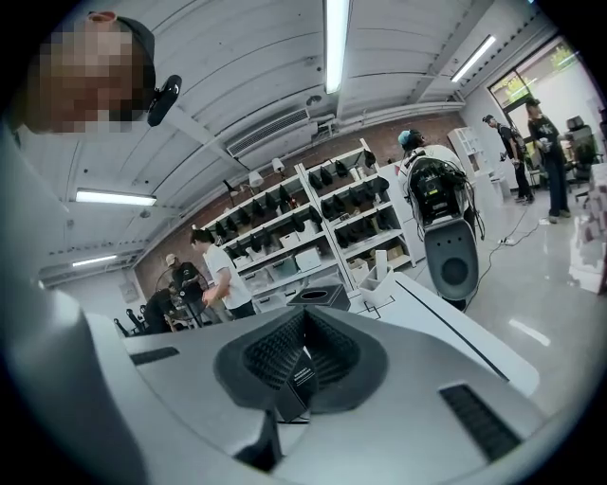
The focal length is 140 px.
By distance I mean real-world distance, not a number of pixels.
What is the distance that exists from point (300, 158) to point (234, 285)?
7.806ft

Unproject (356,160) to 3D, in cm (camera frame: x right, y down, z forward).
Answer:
(80.6, -123.3, 207.8)

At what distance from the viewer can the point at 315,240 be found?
2.448 m

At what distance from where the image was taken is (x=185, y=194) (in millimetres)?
2504

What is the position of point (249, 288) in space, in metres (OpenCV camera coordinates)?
(-0.871, 0.800, 2.075)

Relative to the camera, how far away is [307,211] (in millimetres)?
2075

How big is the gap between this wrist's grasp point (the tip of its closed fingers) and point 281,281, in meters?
2.077

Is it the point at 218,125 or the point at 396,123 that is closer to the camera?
the point at 218,125

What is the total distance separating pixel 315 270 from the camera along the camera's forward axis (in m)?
1.952

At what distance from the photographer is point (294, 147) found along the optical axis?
7.544ft

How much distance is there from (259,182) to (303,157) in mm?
1041

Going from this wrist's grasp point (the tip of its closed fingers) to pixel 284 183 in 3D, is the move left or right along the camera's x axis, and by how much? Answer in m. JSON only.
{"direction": "left", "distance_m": 0.297}

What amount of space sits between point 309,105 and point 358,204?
4.629ft

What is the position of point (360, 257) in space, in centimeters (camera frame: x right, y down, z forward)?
(86.9, 31.8, 217.3)

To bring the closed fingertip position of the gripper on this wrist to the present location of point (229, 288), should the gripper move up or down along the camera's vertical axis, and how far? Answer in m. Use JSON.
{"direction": "down", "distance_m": 0.422}

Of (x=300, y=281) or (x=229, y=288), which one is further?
(x=300, y=281)

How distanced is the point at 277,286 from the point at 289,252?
0.587 meters

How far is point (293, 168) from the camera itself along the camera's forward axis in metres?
2.521

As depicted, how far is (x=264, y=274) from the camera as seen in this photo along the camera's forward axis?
2.067 meters

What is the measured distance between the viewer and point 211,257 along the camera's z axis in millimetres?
1164

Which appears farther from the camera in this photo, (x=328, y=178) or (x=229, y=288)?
(x=328, y=178)

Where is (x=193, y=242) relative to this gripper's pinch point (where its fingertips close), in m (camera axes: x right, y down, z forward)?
(-1.115, 0.006, 1.103)

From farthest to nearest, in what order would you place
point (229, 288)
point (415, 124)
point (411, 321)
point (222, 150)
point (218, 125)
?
point (415, 124) > point (222, 150) > point (218, 125) > point (229, 288) > point (411, 321)

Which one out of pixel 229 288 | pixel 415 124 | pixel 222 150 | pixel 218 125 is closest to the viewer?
pixel 229 288

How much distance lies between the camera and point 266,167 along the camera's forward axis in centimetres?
248.9

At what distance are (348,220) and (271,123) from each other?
1737 mm

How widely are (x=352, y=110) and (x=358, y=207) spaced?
201.9 cm
